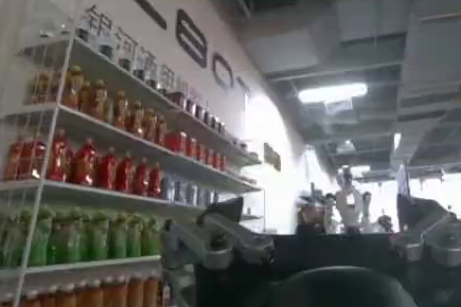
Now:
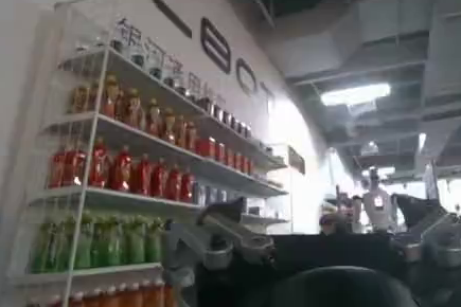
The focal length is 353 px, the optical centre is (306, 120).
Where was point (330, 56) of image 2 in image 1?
[308, 54]
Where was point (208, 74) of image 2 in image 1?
[182, 67]
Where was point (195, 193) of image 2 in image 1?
[164, 188]
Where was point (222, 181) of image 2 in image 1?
[192, 177]
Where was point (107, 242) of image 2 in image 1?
[67, 238]
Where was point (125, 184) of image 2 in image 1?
[88, 178]
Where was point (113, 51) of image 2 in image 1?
[79, 40]
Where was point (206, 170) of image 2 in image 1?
[176, 166]
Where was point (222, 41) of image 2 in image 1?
[198, 34]
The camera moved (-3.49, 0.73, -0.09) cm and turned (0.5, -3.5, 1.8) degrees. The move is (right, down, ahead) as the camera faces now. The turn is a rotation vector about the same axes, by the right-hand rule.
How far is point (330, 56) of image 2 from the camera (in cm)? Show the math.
In image 1: (308, 54)
Lens distortion: small
Corrected for the turn = (308, 54) rotated by (-0.5, 3.5, -1.8) degrees = (328, 57)
Disparity in x = 328 - 330 = -2 px, too small to triangulate
Depth by eye: about 508.3 cm
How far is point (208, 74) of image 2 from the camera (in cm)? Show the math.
In image 1: (182, 67)
Lens distortion: small
Corrected for the turn = (182, 67) rotated by (-0.5, 3.5, -1.8) degrees = (204, 75)
Disparity in x = 204 - 208 = -4 px, too small to triangulate
Depth by eye: about 314.9 cm
